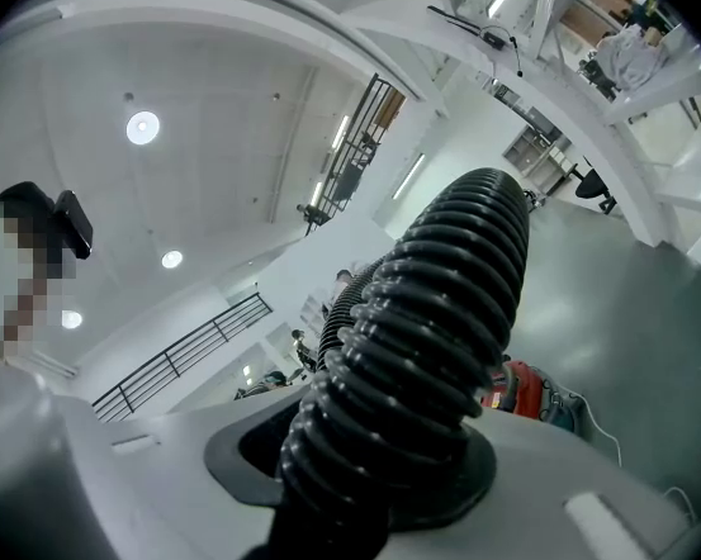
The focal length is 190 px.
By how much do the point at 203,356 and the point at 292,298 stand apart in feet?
9.317

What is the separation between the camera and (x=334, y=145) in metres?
6.335

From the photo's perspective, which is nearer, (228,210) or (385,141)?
(385,141)

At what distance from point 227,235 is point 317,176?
4260 millimetres

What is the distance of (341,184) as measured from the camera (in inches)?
177.74

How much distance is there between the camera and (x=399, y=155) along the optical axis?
138.07 inches

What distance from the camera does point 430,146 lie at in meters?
3.820

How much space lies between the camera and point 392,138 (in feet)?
10.662

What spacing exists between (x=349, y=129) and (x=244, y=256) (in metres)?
5.122

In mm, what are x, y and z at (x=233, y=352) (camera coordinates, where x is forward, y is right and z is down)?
(4340, -3048, 1870)

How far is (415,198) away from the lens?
4517 millimetres

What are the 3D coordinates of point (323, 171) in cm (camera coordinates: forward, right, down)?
(717.1, -106.2, -437.3)

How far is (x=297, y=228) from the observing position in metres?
8.064

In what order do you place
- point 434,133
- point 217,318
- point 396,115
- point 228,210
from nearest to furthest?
point 396,115 < point 434,133 < point 217,318 < point 228,210

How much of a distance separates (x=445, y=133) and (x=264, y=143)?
489.7 cm

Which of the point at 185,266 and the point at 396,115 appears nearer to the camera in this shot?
the point at 396,115

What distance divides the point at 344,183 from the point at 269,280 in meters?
3.134

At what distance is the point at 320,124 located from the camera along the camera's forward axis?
5531 millimetres

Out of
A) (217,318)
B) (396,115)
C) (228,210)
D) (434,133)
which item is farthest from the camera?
(228,210)

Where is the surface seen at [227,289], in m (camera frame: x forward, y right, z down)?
(5.699, -4.059, 0.275)

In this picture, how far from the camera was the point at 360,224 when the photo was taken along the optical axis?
267.3 cm

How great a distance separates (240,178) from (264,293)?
3.610 meters

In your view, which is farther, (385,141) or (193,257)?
(193,257)
